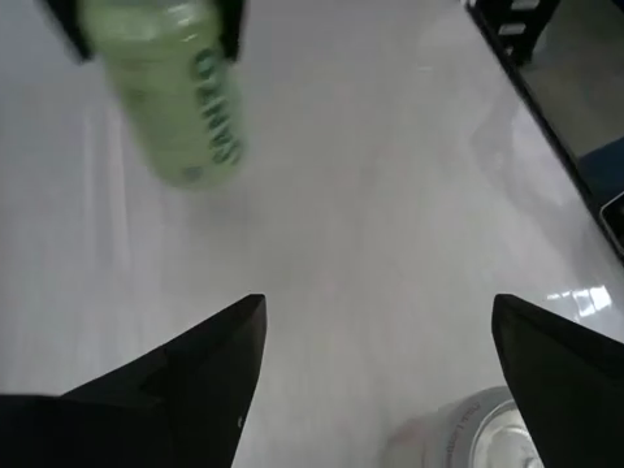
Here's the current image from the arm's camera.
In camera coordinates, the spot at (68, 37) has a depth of 202 millimetres.
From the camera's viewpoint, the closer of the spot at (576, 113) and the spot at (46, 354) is the spot at (46, 354).
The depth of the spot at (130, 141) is 350 millimetres.
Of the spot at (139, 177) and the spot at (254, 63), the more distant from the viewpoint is the spot at (254, 63).
